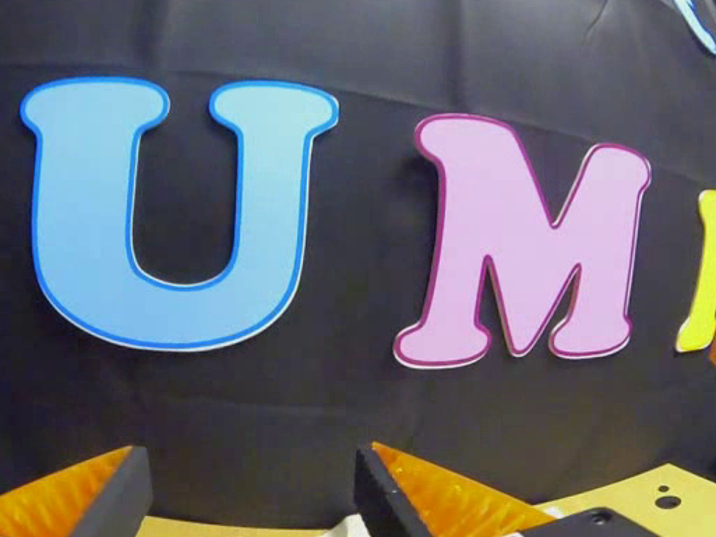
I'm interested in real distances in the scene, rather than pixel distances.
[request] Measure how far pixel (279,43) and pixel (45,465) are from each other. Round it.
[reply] 61 cm
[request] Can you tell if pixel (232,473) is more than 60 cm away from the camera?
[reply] no
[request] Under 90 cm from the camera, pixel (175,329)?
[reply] yes
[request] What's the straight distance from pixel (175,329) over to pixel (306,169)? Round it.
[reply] 21 cm
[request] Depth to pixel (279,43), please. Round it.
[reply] 39 cm
